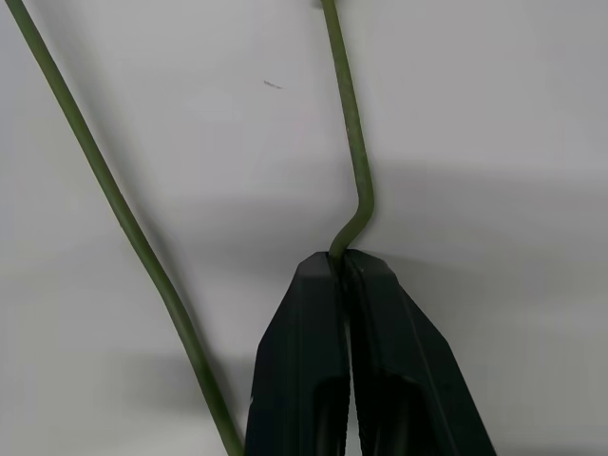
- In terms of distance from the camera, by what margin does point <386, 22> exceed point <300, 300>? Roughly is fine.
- 2 centimeters.
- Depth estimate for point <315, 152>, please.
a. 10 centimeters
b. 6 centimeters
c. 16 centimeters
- a
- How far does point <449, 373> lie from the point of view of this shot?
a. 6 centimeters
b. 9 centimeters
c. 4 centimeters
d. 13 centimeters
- a
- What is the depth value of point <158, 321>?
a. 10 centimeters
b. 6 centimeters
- a
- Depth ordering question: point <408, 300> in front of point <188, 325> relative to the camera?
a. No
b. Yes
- b
